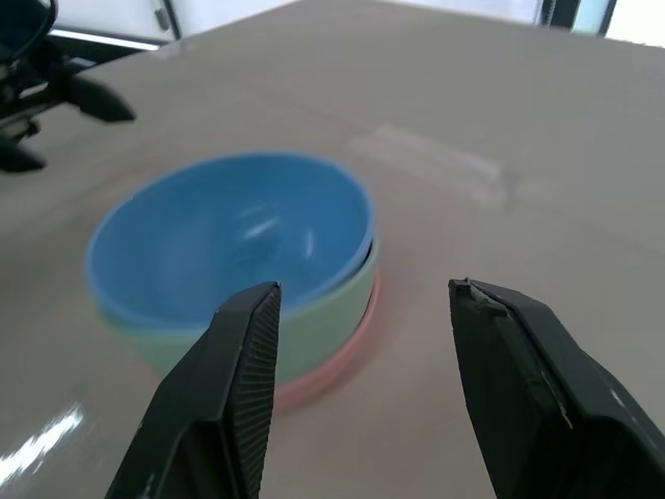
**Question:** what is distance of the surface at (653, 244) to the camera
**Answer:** Depth: 11.3 inches.

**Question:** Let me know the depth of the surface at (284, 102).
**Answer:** 19.2 inches or so.

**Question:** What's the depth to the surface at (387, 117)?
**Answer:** I'd say 17.4 inches.

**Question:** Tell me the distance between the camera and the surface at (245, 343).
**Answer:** About 2.8 inches.

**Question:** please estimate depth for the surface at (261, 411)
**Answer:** Close to 2.9 inches.

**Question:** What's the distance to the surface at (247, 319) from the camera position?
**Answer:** 3.0 inches or so.

